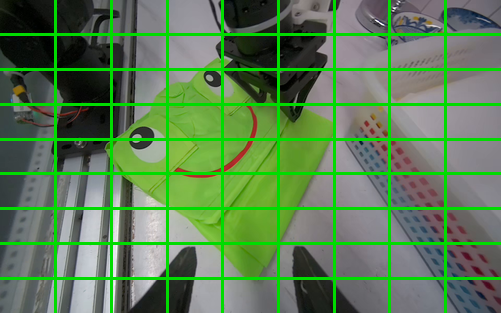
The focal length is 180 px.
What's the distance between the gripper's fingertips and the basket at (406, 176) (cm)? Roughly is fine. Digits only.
19
